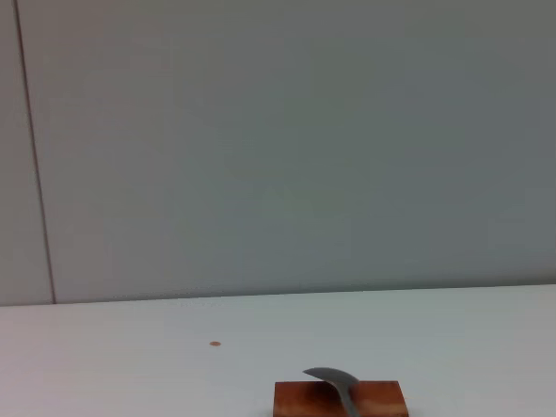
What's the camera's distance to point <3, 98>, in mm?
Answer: about 415 mm
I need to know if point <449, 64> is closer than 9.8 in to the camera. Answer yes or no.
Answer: no
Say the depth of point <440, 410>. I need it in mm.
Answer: about 286 mm
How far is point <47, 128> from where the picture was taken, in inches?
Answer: about 16.6 in
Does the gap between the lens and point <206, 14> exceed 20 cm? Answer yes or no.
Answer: yes
